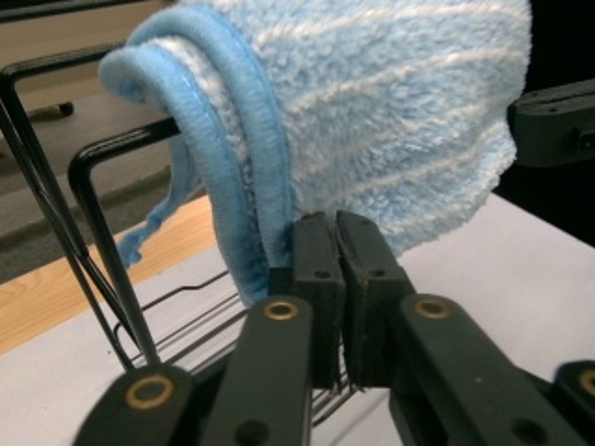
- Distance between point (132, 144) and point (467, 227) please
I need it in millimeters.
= 455
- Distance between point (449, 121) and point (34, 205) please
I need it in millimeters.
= 1535
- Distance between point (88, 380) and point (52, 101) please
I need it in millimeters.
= 1185
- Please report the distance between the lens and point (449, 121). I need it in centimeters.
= 12.0
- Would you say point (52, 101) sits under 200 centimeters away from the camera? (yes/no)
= yes
